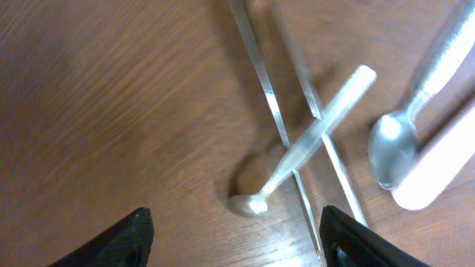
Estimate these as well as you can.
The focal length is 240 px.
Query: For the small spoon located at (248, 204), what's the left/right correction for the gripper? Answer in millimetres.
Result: 8 millimetres right
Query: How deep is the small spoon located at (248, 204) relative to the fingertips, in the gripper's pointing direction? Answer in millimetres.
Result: ~72 millimetres
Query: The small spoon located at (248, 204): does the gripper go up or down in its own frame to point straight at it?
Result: down
